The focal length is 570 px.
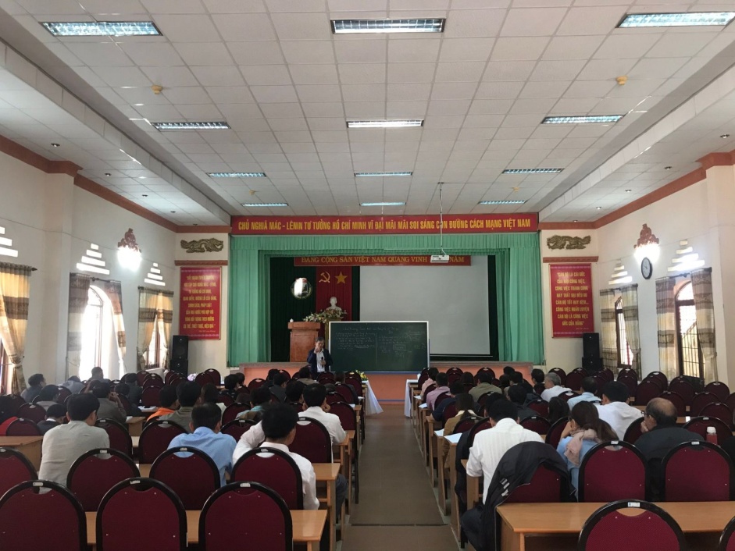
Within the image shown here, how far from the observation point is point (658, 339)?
10.1 m

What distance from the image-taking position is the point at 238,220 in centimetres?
1355

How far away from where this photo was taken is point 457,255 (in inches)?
600

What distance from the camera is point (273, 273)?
1655 centimetres

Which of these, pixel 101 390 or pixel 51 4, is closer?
pixel 51 4

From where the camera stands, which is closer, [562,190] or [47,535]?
[47,535]

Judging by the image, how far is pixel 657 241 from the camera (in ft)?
33.6

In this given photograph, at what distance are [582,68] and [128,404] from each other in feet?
19.9

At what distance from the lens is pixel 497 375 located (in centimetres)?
1249

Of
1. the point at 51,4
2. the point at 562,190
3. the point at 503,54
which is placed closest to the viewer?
the point at 51,4

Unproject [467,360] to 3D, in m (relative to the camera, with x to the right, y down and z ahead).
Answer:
(2.52, 2.16, 14.30)

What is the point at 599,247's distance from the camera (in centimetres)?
1322

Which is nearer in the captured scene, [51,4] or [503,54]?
[51,4]

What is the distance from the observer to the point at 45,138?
730cm

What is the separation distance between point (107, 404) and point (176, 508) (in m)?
3.41

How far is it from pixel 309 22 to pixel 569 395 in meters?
4.59

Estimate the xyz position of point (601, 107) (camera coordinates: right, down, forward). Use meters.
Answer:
(2.85, -2.06, 6.92)

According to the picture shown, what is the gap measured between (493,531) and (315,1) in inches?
159

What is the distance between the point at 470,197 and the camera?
11712 mm

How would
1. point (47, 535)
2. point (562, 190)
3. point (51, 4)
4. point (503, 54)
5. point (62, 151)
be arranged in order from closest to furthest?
point (47, 535)
point (51, 4)
point (503, 54)
point (62, 151)
point (562, 190)

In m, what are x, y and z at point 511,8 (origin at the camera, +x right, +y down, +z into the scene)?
(1.19, -2.22, 4.70)

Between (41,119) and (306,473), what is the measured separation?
581 cm

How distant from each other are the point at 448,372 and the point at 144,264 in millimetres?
6620
